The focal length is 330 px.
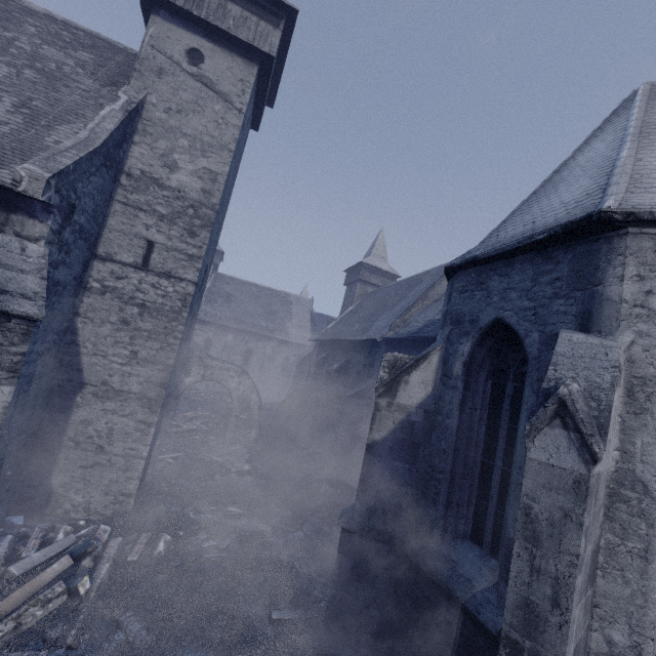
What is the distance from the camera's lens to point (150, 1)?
9.12 meters

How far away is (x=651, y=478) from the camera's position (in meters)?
3.47

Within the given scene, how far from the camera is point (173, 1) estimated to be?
898cm

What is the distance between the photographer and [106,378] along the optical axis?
28.0ft

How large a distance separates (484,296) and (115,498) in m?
10.0

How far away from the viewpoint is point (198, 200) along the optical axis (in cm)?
939

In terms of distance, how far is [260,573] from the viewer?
23.7 ft

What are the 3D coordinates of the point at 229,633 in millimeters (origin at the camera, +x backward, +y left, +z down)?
(-5602, 1689, 5225)

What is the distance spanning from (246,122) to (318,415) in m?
15.8

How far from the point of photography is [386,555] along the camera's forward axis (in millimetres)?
5832

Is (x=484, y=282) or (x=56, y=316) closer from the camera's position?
(x=484, y=282)

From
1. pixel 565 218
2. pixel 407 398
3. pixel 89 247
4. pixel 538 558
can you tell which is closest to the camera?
pixel 538 558

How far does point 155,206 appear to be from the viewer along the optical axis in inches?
356

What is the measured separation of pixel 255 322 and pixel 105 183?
96.0 feet

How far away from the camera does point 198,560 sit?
23.3ft

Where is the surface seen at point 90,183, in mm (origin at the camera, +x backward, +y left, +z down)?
(-7367, 5330, -3235)

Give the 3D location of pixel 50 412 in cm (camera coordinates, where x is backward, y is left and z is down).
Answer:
(-815, 689, 210)

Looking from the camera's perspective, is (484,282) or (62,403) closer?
(484,282)

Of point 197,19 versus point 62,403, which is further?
point 197,19

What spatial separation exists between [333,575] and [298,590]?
181cm

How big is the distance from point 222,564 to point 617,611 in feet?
22.8

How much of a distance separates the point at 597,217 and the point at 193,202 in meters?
9.19

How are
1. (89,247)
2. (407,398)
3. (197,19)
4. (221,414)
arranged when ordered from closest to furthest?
(407,398) < (89,247) < (197,19) < (221,414)
